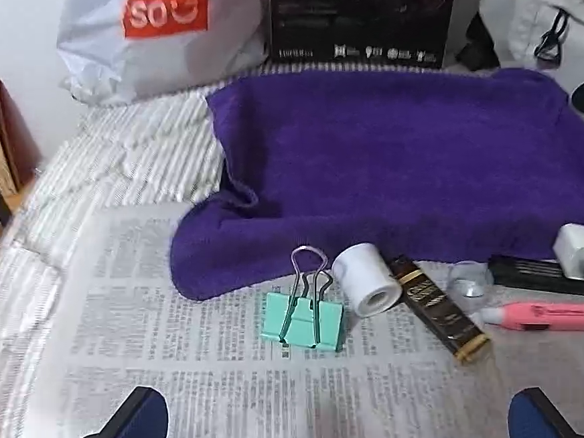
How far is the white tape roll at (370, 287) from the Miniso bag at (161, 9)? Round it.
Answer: 33 cm.
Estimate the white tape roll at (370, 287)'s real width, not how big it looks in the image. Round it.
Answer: 3 cm.
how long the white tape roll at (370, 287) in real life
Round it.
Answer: 4 cm.
